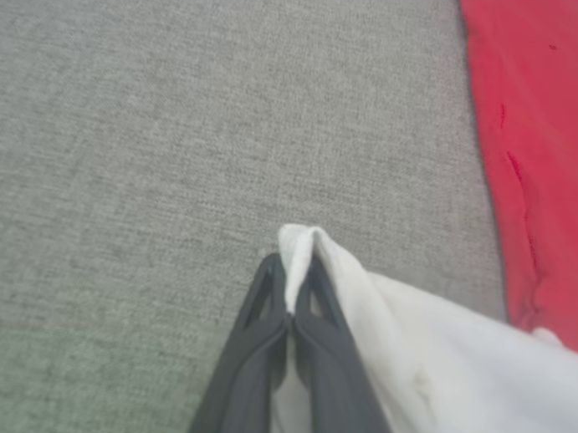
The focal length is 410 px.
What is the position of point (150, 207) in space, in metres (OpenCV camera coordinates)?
(-0.039, -0.002, 0.115)

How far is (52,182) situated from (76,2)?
90 millimetres

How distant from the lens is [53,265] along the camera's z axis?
0.102m

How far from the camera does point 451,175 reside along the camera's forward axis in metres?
0.138

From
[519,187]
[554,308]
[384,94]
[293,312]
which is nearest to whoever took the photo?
[293,312]

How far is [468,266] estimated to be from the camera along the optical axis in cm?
11.9

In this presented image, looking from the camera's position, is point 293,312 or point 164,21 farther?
point 164,21

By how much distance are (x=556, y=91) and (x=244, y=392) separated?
0.193 metres

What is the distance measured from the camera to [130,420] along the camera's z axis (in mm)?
87

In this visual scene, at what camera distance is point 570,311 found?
0.363ft

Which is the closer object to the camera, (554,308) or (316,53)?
(554,308)

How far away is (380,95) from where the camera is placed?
15.7cm

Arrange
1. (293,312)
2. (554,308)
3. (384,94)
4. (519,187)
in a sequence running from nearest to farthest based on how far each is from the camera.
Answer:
(293,312) → (554,308) → (519,187) → (384,94)

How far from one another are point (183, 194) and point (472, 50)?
5.84 inches

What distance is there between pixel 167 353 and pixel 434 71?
15.1cm

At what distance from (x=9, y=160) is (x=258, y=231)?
2.87 inches

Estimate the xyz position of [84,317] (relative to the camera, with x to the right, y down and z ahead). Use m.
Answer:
(-0.049, 0.024, 0.097)

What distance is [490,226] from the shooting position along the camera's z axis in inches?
5.07

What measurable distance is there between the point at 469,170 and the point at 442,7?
117 millimetres

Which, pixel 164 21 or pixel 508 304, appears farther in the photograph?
pixel 164 21

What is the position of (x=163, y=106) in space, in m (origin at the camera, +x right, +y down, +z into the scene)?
(-0.041, -0.036, 0.136)

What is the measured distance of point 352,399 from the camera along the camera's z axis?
0.206 feet

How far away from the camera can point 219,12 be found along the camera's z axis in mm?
172
